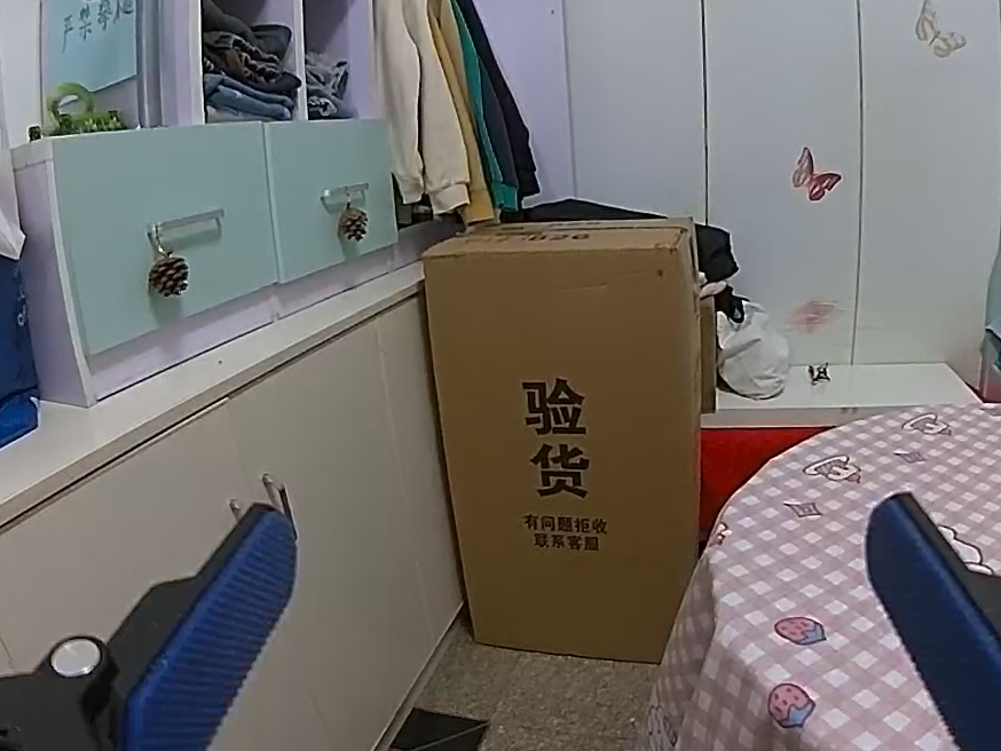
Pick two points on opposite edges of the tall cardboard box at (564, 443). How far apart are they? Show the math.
Real span ≈ 44.1 cm
Endpoints: (446, 451), (696, 436)
Apparent span = √((696 − 446)² + (451 − 436)²) = 250 px
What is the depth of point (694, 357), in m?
1.170
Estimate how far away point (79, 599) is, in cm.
47.2
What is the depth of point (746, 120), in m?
1.660
